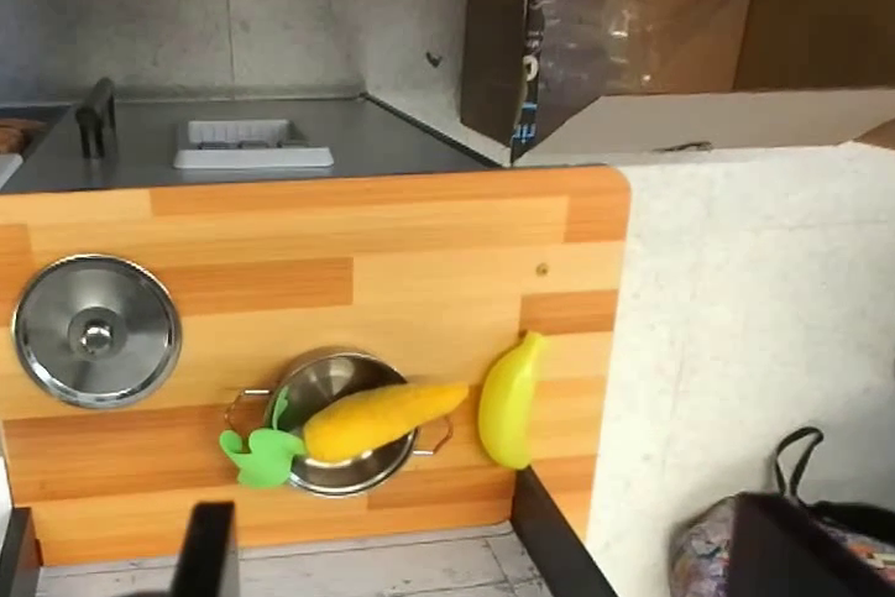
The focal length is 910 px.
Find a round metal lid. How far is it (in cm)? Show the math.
Location: (94, 326)
Edges: (12, 331), (181, 331)
Span in pixels = 181 - 12 = 169 px
Actual span ~ 9.8 cm
Distance = focal length * actual span / span in pixels = 910 * 9.8 / 169 = 52.8 cm
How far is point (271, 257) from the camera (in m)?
0.542
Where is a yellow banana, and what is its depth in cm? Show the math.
Location: (512, 376)
Edges: (501, 463), (516, 347)
Span in pixels = sqrt((516 - 501)**2 + (463 - 347)**2) = 117 px
Actual span ~ 7.9 cm
Distance = focal length * actual span / span in pixels = 910 * 7.9 / 117 = 61.4 cm
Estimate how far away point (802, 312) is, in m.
1.218
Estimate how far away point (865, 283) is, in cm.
121.3
